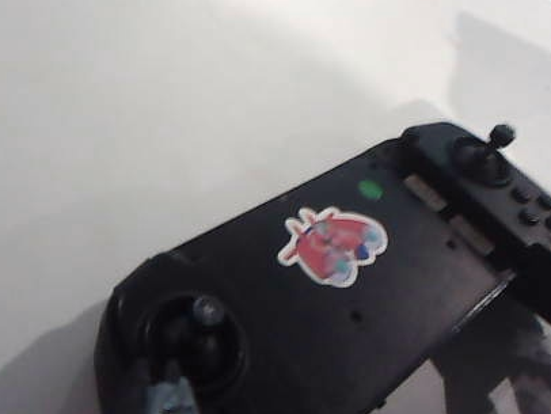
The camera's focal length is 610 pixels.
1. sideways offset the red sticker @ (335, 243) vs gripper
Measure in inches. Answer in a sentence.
Lining my fingers up with the red sticker @ (335, 243) takes a sideways move of 2.2 in right.
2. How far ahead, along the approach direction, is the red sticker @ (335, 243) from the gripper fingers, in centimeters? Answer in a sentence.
The along-axis distance from the fingertips to the red sticker @ (335, 243) works out to 13.0 cm.
